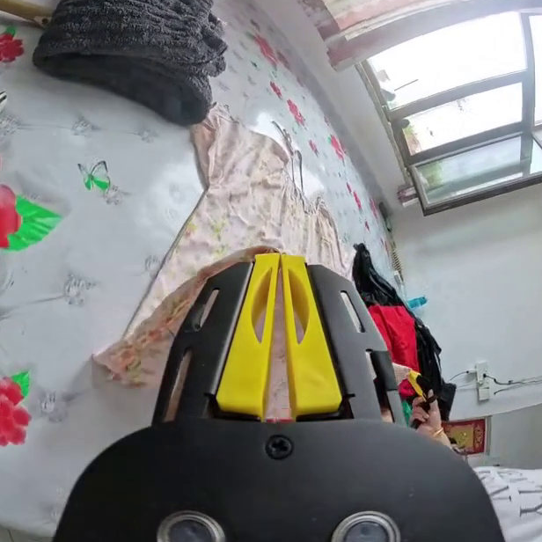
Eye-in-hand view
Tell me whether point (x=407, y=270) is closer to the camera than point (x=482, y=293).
no
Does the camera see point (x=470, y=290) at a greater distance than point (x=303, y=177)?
yes
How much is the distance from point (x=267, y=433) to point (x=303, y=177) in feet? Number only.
2.8
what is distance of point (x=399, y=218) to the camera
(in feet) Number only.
7.4
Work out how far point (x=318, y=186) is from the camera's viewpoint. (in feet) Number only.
3.0
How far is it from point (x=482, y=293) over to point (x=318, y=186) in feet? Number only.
5.7
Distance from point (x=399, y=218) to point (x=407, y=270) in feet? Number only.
1.9
